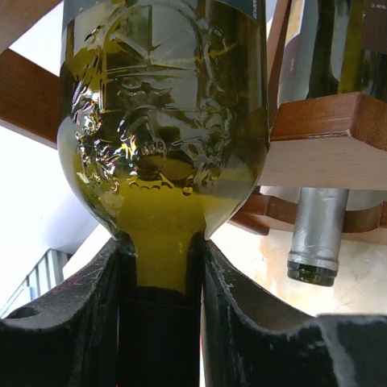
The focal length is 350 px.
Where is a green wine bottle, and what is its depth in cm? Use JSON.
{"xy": [162, 137], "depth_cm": 9.6}
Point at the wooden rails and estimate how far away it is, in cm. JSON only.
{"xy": [356, 121], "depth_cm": 9.5}
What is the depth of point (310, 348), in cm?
4.3
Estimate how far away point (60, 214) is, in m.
0.503
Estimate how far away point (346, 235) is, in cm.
21.8
